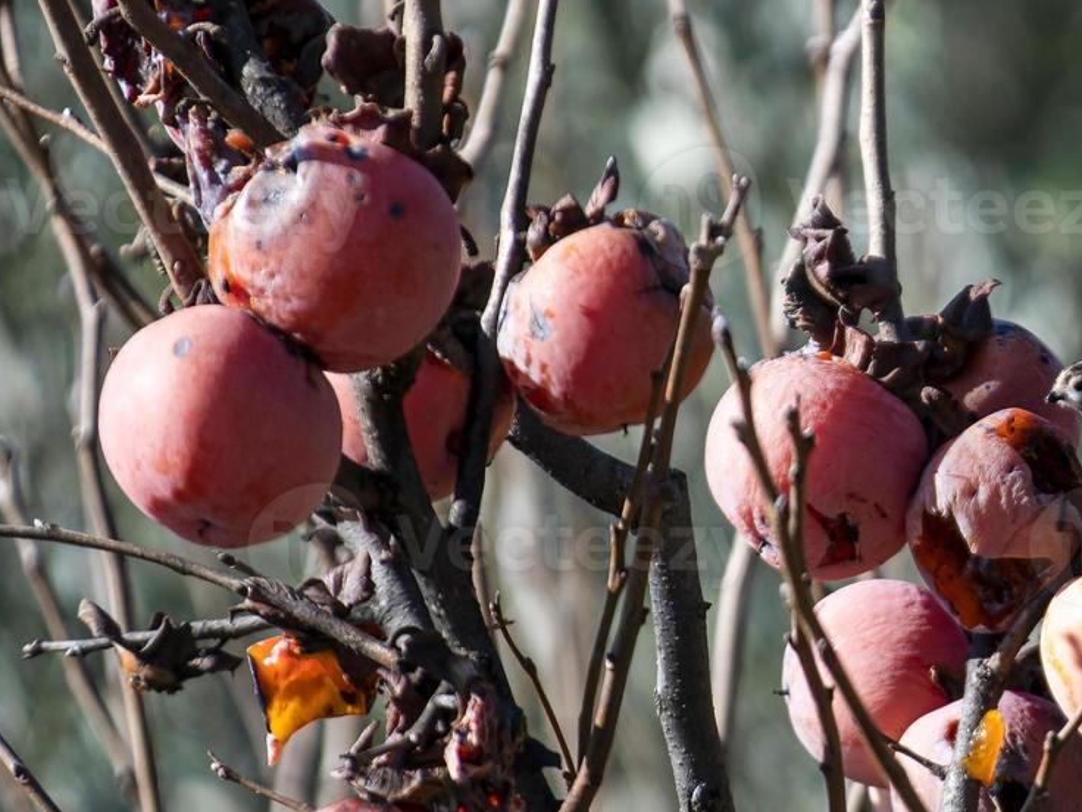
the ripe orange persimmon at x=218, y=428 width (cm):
7.0
